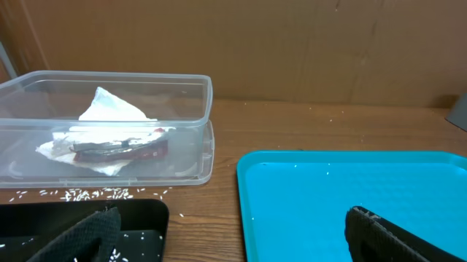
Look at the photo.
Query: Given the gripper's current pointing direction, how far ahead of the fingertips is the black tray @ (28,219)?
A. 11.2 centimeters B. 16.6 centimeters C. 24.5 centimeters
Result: A
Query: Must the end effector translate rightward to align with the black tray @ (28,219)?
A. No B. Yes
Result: A
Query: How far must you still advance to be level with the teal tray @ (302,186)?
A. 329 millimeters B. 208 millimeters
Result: B
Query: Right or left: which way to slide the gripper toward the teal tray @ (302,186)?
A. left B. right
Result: B
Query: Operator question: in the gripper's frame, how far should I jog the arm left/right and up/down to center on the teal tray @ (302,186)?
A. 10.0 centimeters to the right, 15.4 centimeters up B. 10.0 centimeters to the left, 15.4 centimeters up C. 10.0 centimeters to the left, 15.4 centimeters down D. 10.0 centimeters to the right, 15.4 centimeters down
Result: D
